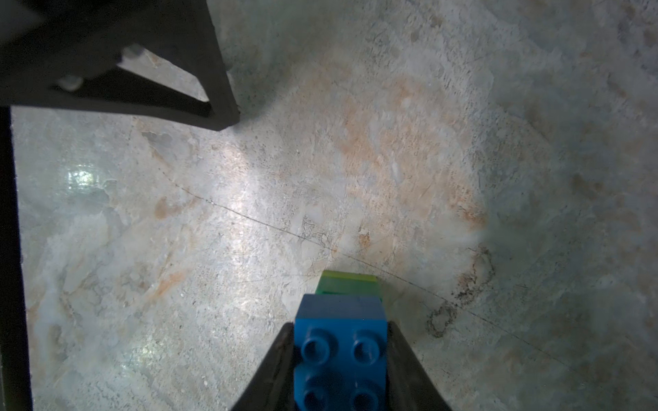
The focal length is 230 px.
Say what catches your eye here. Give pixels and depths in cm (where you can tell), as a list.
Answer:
- dark-green brick (346,287)
- dark-blue brick (340,353): 7.9 cm

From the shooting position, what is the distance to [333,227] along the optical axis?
13.2cm

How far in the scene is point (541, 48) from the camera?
0.13 metres

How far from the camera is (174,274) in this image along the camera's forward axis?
139 millimetres

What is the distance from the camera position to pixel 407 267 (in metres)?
0.13

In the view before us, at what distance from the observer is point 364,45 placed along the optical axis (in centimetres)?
12.8

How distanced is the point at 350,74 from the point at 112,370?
0.22 metres

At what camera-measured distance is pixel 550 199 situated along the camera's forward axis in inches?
4.96

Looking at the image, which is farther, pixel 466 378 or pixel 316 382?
pixel 466 378

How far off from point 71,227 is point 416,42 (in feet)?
0.75

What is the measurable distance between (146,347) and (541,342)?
0.764ft

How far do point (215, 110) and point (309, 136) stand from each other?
0.05m

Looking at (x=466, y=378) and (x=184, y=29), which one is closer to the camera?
(x=184, y=29)

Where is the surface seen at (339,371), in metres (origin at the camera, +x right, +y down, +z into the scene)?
(0.002, 0.053, 0.078)

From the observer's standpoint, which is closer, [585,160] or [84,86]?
[84,86]

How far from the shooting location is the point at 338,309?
87 mm

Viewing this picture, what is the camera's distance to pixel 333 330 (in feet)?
0.26

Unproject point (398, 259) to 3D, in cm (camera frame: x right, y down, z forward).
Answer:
(3.6, 3.0, 13.1)
